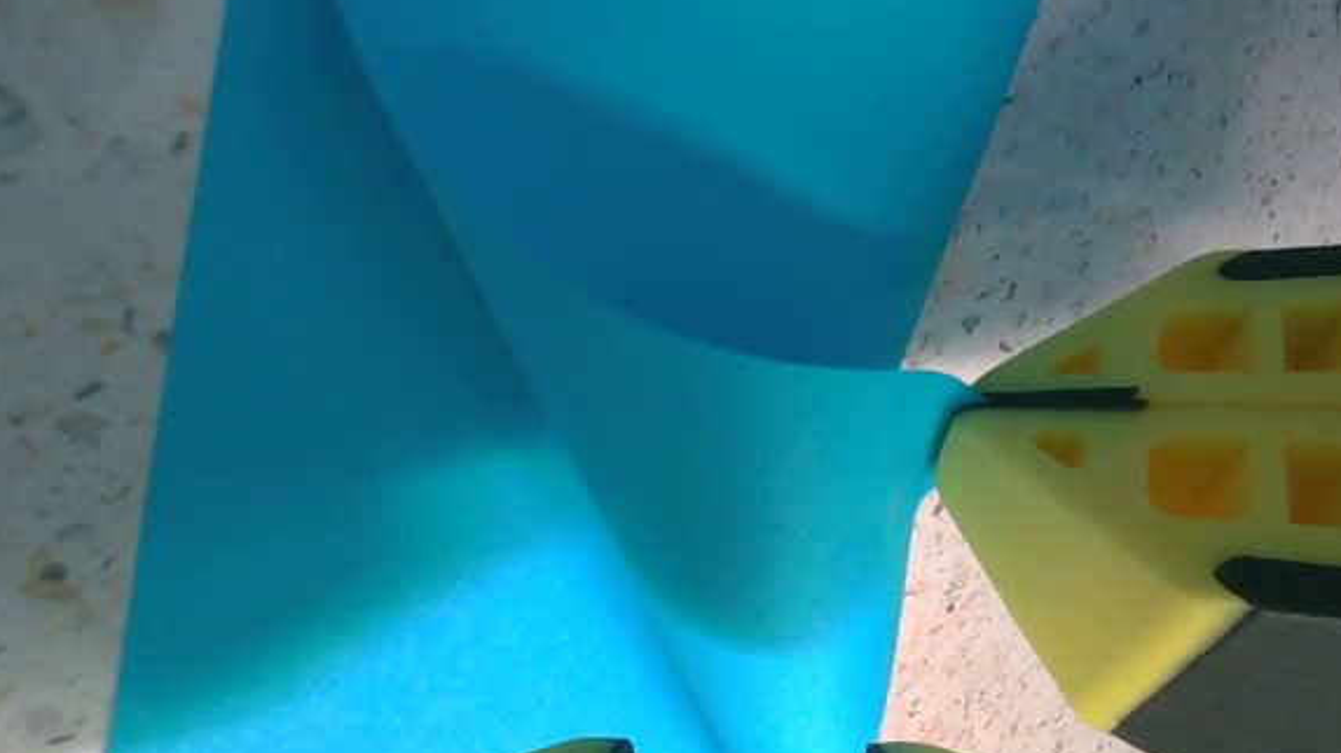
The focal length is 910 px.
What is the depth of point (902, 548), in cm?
12.8
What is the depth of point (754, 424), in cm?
10.2
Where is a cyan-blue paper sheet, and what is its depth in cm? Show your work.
Location: (546, 443)
Edge pixels: (171, 350), (929, 470)
Size in the image = √((929 − 171)² + (470 − 350)²) = 767 px
Physical size ≈ 8.4 cm
Distance = focal length × physical size ÷ size in the image = 910 × 8.4 ÷ 767 = 10.0 cm
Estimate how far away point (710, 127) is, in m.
0.104
